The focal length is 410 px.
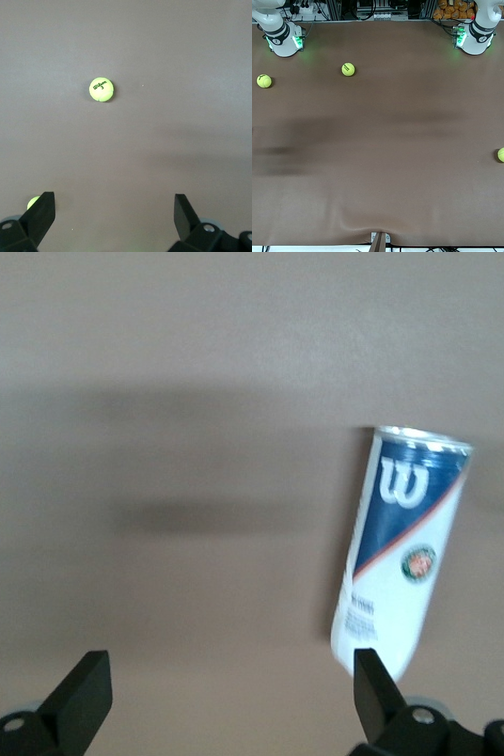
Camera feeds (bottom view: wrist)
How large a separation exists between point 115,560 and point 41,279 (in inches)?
9.33

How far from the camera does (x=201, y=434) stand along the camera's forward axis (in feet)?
1.150

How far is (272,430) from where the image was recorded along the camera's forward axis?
0.348 meters

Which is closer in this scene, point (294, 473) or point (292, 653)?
point (294, 473)

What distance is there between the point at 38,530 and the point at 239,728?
0.943 ft

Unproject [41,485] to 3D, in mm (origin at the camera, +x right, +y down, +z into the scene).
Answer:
(-184, -16, 365)

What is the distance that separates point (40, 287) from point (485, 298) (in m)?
0.346

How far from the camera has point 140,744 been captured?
446 millimetres

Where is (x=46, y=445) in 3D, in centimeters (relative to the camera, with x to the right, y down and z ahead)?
(-17.6, -5.0, 35.5)

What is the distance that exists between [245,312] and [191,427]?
101 mm

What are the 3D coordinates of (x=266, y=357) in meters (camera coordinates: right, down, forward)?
(0.012, -0.118, 0.332)

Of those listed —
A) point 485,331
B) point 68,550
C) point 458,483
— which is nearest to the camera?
point 458,483

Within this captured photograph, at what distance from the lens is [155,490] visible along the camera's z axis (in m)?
0.365

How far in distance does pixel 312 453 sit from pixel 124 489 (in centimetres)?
16.7

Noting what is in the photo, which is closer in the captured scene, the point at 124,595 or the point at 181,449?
the point at 181,449

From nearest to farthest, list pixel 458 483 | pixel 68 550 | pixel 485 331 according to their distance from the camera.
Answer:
pixel 458 483
pixel 485 331
pixel 68 550

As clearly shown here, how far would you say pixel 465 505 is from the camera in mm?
365

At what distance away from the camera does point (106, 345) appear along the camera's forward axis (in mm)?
331

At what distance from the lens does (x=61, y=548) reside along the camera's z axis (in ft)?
1.252

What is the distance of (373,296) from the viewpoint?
31.8 centimetres

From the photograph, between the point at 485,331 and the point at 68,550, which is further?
the point at 68,550

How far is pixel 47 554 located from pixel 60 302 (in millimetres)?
216

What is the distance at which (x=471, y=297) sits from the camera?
317 mm
